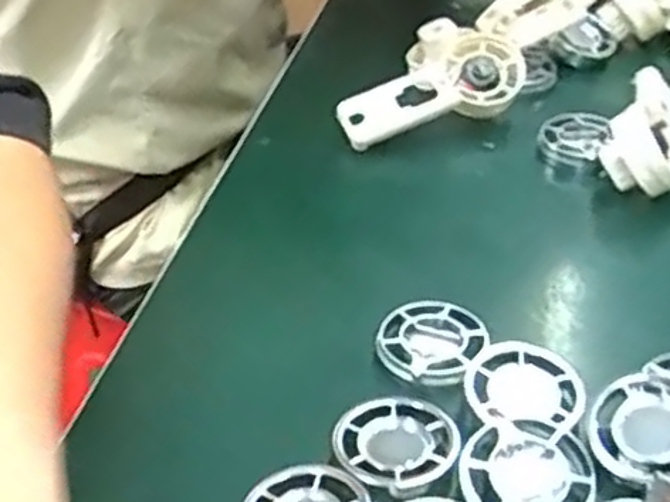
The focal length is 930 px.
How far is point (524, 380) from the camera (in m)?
0.308
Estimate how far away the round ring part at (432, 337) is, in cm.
33.5
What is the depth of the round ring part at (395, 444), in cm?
29.6
